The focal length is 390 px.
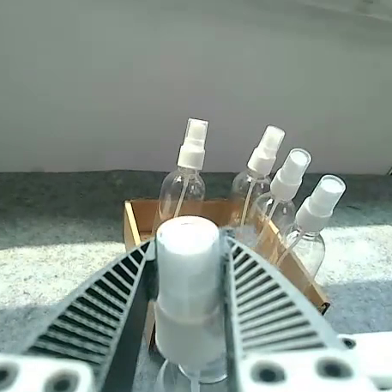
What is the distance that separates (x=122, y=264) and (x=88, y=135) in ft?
1.269

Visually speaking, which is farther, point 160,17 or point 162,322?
point 160,17

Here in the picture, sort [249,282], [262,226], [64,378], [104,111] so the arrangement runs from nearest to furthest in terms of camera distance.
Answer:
[64,378]
[249,282]
[262,226]
[104,111]

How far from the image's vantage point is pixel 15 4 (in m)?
0.371

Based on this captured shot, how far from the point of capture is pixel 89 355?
0.086m

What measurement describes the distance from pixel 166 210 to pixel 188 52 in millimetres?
211

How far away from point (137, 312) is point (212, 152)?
0.462 meters

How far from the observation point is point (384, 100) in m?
0.613

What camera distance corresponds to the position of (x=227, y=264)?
12.2cm

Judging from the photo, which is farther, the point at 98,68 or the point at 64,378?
the point at 98,68

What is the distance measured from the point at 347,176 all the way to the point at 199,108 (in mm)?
310

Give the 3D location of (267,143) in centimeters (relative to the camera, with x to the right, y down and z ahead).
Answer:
(6.6, -4.8, 36.2)

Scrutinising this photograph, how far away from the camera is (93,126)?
0.475m

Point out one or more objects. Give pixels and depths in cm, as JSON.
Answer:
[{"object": "pale wall", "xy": [70, 72], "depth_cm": 42.8}, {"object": "cardboard box", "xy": [133, 222], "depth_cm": 37.1}]

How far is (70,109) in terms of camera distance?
1.482 feet

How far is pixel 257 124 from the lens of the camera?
55.8 centimetres

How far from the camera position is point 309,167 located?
2.118ft

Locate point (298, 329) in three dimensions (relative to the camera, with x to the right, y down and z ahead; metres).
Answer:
(0.024, 0.031, 0.092)
